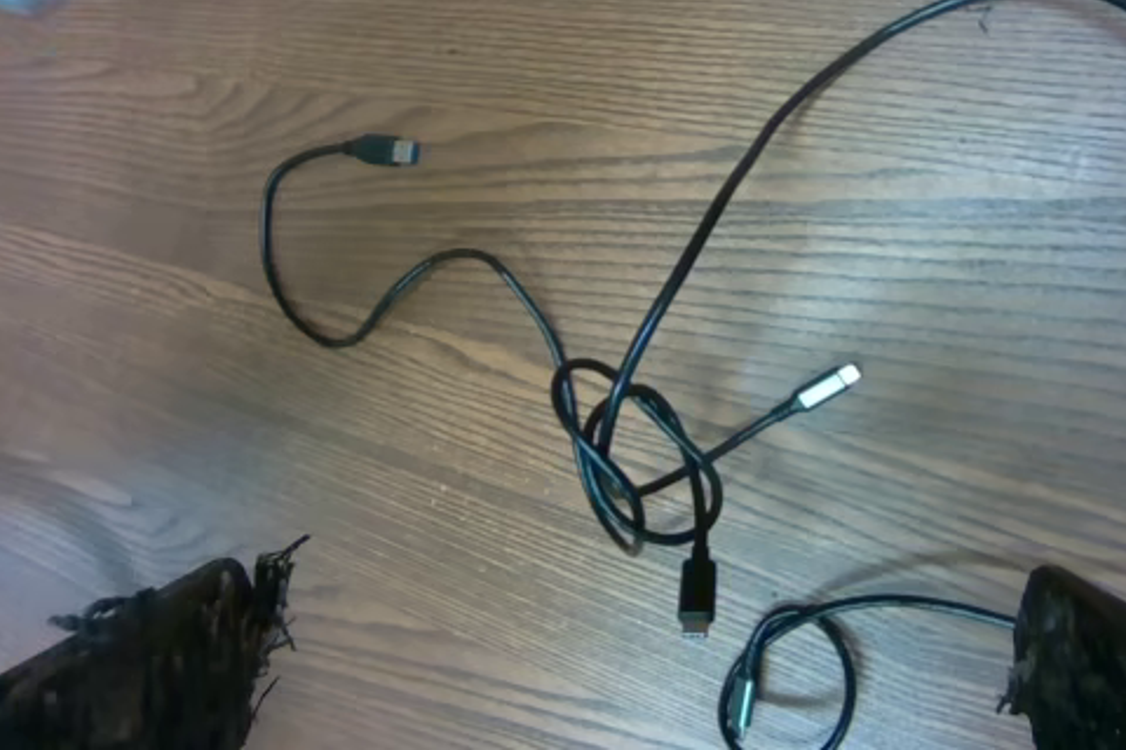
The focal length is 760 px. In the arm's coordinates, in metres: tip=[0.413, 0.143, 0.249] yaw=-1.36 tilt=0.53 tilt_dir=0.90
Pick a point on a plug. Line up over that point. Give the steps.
Plug: pixel (700, 575)
Going straight down, the gripper lands at: (856, 390)
Offset right in the image ≈ -0.042 m
Offset up in the image ≈ -0.056 m
Image right, in the arm's axes = (cos(yaw), sin(yaw)) = (cos(-1.36), sin(-1.36)) = (0.209, -0.978)
Image up, in the arm's axes = (-sin(yaw), cos(yaw)) = (0.978, 0.209)
Move = offset right × image right + offset up × image up = -0.042 × (0.209, -0.978) + (-0.056) × (0.978, 0.209) = (-0.064, 0.029) m
Goal = tip + move = (0.413, 0.143) + (-0.064, 0.029) = (0.349, 0.172) m
Distance to move = √((-0.064)² + 0.029²) = 0.070 m
Lined up before the move (within 0.02 m)? 0.070 ≥ 0.02, so no
